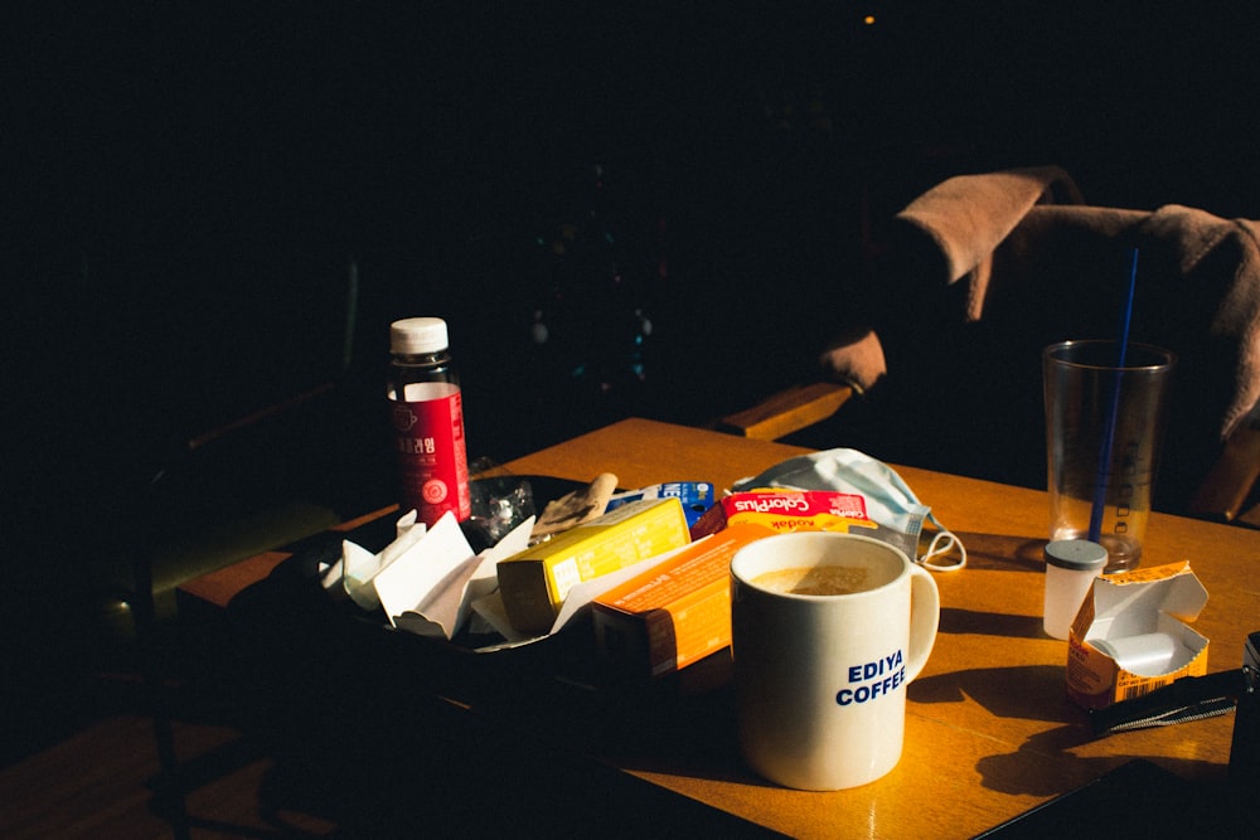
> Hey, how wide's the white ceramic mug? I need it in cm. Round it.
9
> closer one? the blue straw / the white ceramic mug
white ceramic mug
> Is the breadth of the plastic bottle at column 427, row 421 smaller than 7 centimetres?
Yes.
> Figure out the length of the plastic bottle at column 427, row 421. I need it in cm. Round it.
13
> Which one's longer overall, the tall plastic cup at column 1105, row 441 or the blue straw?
blue straw
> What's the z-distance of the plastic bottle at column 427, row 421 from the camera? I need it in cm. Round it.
95
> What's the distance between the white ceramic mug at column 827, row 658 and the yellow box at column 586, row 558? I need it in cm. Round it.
17
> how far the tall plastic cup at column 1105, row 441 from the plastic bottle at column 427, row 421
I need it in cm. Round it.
42
